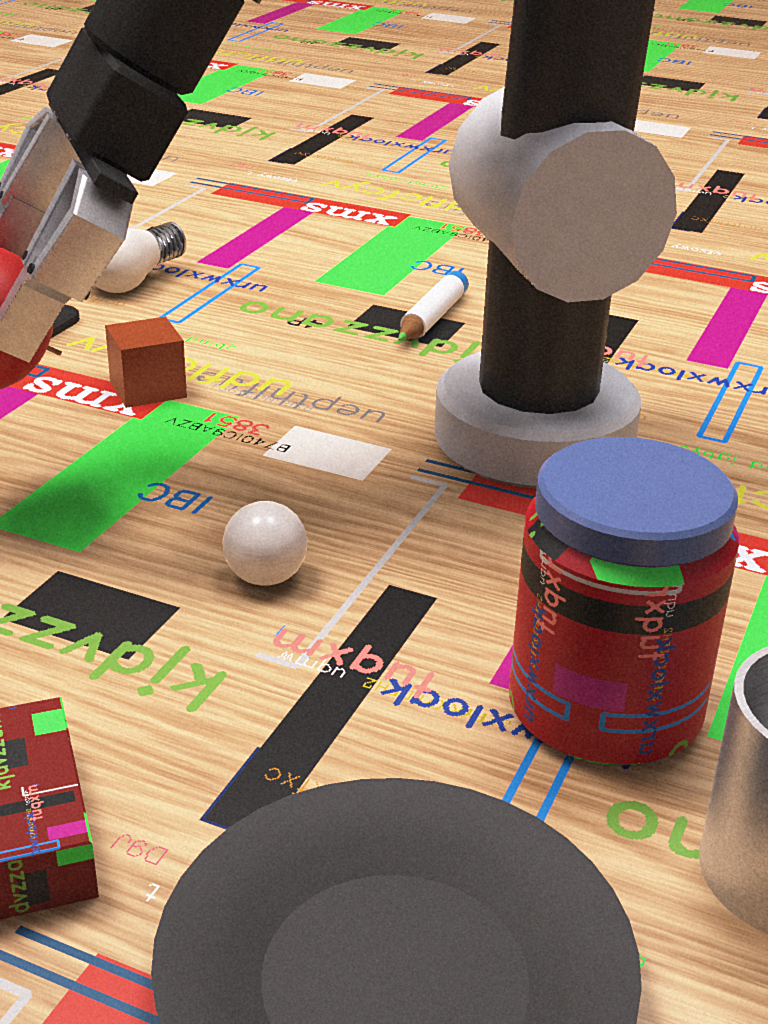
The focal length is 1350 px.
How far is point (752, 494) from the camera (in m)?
0.724
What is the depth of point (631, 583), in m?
0.486
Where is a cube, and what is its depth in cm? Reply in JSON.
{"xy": [146, 361], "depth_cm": 78.0}
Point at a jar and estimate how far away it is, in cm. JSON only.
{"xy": [622, 598], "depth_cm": 49.0}
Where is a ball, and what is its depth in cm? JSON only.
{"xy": [264, 543], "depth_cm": 61.4}
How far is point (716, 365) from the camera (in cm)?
86.1
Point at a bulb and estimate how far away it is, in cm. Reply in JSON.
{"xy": [141, 256], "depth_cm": 91.6}
